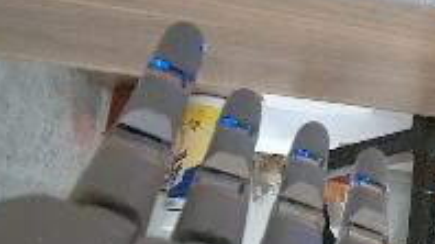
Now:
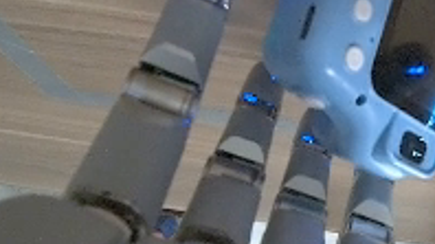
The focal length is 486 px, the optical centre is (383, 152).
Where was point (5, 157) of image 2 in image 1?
[0, 22]
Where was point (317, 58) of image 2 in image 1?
out of view
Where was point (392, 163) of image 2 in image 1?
out of view
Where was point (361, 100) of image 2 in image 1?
out of view
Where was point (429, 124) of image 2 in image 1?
out of view
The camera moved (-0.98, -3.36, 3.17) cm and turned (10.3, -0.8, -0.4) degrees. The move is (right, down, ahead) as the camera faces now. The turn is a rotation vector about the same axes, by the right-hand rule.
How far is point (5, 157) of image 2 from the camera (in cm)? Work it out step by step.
Same point in image 1: (0, 22)
Lens distortion: small, but non-square pixels can throw off triangulation
Depth by eye ≈ 41.8 cm
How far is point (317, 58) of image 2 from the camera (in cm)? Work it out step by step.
Same point in image 1: out of view, so can't triangulate
Depth by eye ≈ 12.5 cm
